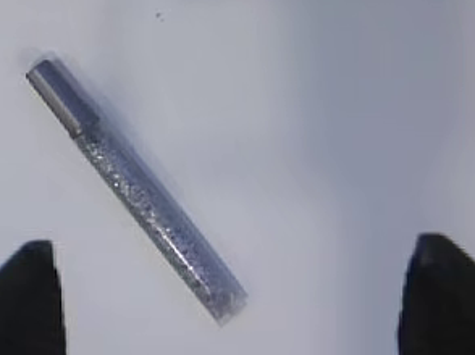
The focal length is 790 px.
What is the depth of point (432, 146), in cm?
32.7
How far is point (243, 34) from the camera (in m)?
0.32
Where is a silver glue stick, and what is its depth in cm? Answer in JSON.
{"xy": [138, 191], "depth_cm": 31.9}
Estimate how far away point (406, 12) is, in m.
0.32
